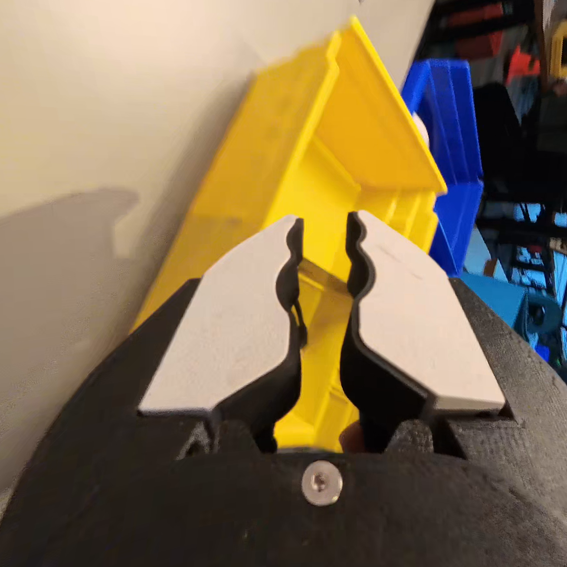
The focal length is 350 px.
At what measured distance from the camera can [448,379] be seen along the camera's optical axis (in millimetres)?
68

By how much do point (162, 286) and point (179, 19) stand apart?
180mm

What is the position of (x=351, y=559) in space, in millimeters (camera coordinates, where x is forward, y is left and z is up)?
(47, -9, -33)

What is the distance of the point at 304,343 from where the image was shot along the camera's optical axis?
1.224ft

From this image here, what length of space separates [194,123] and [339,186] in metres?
0.18

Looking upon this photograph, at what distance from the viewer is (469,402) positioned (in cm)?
6.3

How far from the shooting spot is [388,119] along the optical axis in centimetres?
27.1

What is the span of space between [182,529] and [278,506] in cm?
1.2

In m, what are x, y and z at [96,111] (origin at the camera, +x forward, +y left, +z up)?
(0.211, 0.109, 0.104)

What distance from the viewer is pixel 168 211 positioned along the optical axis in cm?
25.8

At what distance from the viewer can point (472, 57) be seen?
2286 millimetres

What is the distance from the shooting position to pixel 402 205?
0.36 metres

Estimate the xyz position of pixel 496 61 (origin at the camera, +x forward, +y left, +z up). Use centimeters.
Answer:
(306.8, -219.3, 229.4)

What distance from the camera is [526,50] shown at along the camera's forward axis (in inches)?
139.44

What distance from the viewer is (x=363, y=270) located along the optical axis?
0.10 metres

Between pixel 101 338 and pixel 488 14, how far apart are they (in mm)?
3002
